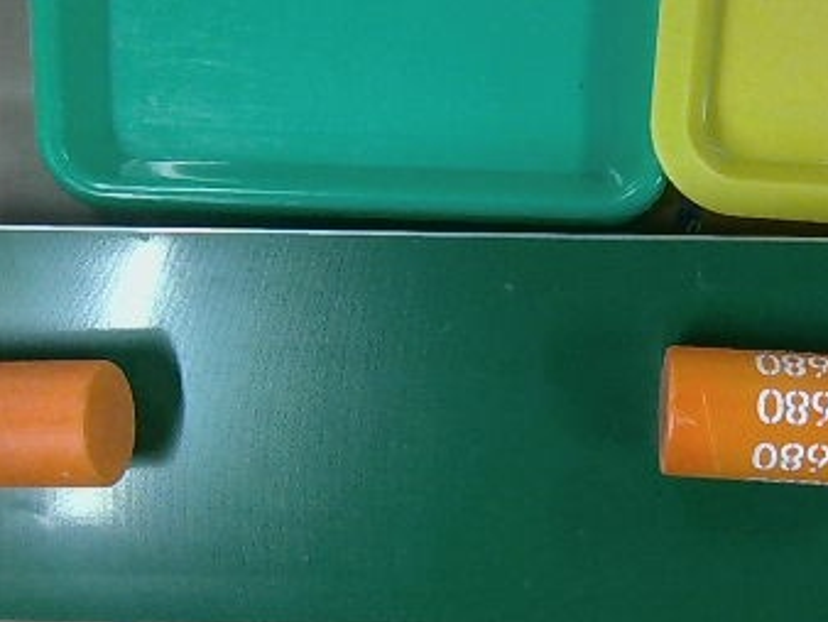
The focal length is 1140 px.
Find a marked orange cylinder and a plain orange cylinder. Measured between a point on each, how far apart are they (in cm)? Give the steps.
Marked orange cylinder: pixel (812, 417), depth ≈ 39.1 cm
Plain orange cylinder: pixel (37, 422), depth ≈ 39.1 cm
Offset across the image ≈ 26.6 cm
Depth offset = 39.1 - 39.1 = 0.0 cm
Total distance = √(offset across the image² + depth offset²) = √(26.6² + 0.0²) = 26.6 cm
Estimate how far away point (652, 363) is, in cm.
42.0
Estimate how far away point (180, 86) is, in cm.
46.7
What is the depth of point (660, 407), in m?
0.40
